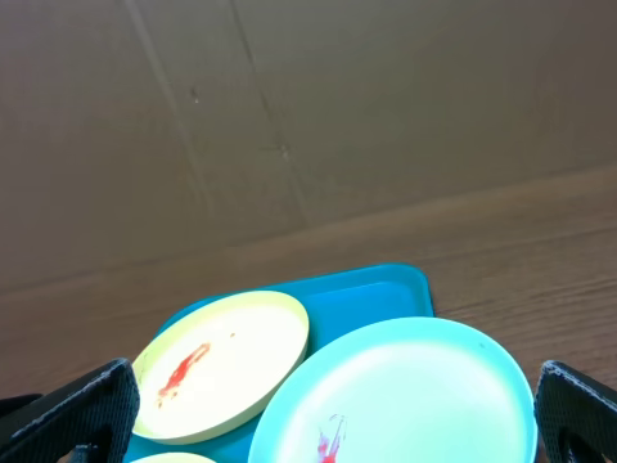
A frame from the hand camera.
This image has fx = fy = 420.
[request] As seen in the photo, which lies farther from the camera: the spot at pixel (401, 243) or the spot at pixel (568, 327)?
A. the spot at pixel (401, 243)
B. the spot at pixel (568, 327)
[reply] A.
[request] What's the distance to the spot at pixel (364, 251) from the camera position?
A. 21.3 in
B. 39.1 in
[reply] A.
[request] between the spot at pixel (312, 409) and the spot at pixel (413, 95) which is further from camera
A. the spot at pixel (312, 409)
B. the spot at pixel (413, 95)
[reply] B.
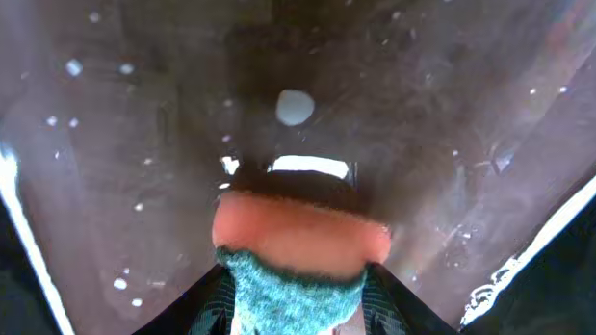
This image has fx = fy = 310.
[request] As seen in the photo, which lies farther from the camera: the spot at pixel (418, 58) or the spot at pixel (198, 223)?
A. the spot at pixel (418, 58)
B. the spot at pixel (198, 223)
[reply] B.
[request] What's the distance to the spot at pixel (298, 167) from the camera position?
A. 7.8 in
B. 16.9 in
C. 3.6 in
D. 1.7 in
[reply] C.
[request] between the spot at pixel (341, 182) and the spot at pixel (382, 22) which is further from camera
A. the spot at pixel (341, 182)
B. the spot at pixel (382, 22)
[reply] A.
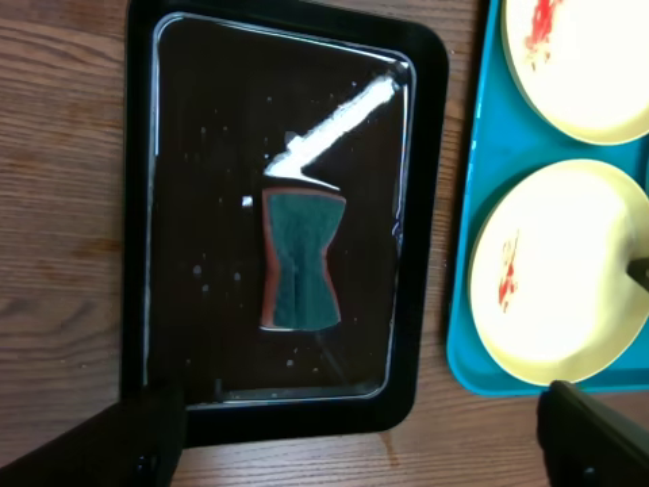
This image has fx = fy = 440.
[request] As seen in the photo, which lies farther from the camera: the spot at pixel (31, 64) or the spot at pixel (642, 207)?
A. the spot at pixel (31, 64)
B. the spot at pixel (642, 207)
[reply] B.
[request] What's the distance to the spot at pixel (630, 401) from the camera position?
A. 31.1 in
B. 62.4 in
C. 7.7 in
D. 15.5 in
[reply] D.
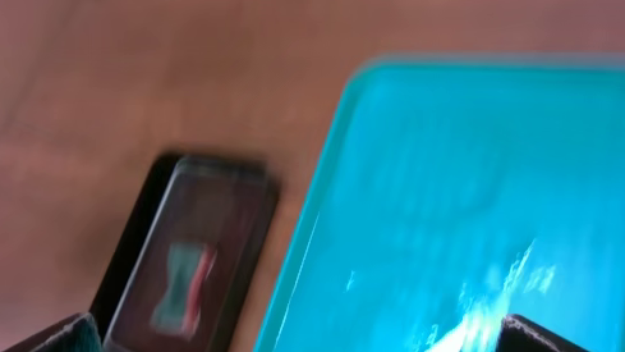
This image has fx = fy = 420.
[request] As seen in the photo, which lies farther from the camera: the spot at pixel (611, 177) or the spot at pixel (83, 261)?
A. the spot at pixel (611, 177)
B. the spot at pixel (83, 261)
[reply] B.
[request] What's the distance to the spot at pixel (56, 3) from the camera position?
A. 35.1 in
B. 16.6 in
C. 74.2 in
D. 7.8 in
[reply] A.
